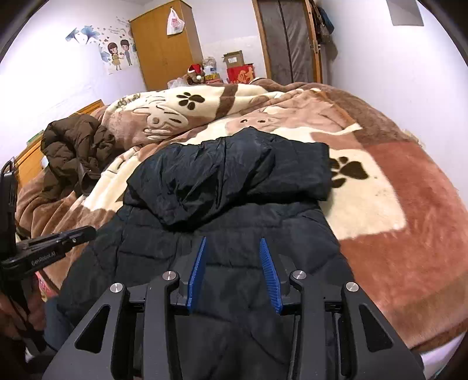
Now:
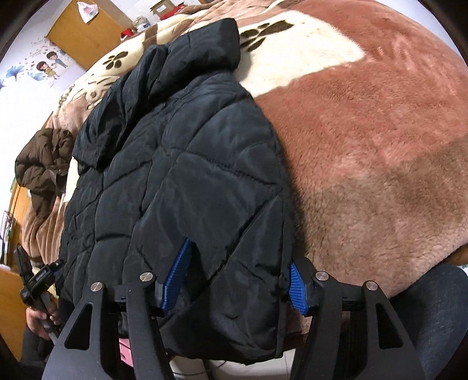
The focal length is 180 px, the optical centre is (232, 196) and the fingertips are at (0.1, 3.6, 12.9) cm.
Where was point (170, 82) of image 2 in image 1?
[276, 193]
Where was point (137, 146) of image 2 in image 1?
[233, 241]
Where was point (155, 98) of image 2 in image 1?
[253, 196]
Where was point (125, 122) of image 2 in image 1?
[220, 203]
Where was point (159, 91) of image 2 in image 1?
[262, 194]
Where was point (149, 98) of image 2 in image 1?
[248, 194]
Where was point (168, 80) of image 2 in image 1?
[276, 191]
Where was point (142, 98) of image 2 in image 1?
[242, 190]
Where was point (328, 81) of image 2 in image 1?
[380, 246]
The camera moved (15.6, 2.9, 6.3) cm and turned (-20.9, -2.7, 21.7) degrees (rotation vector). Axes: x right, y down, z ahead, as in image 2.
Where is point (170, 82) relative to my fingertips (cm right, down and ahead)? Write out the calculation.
Same point in image 1: (276, 193)
Lens distortion: too large to triangulate
Estimated depth ≈ 21.9 cm
Right of the camera ≈ -9.4 cm
Down from the camera ≈ -17.2 cm
Offset = (right, down, depth) − fingertips = (-9.4, -17.2, 21.9) − (0.1, 3.6, 12.9) = (-9.5, -20.8, 9.0) cm
If I closed now, would that point be between the fingertips? no
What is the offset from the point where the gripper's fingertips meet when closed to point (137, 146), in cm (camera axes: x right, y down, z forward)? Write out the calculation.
Same point in image 1: (233, 241)
Lens distortion: too large to triangulate
Estimated depth ≈ 20.7 cm
Right of the camera ≈ -12.6 cm
Down from the camera ≈ -6.6 cm
Offset = (right, down, depth) − fingertips = (-12.6, -6.6, 20.7) − (0.1, 3.6, 12.9) = (-12.7, -10.2, 7.8) cm
If I closed now, would that point be between the fingertips? no
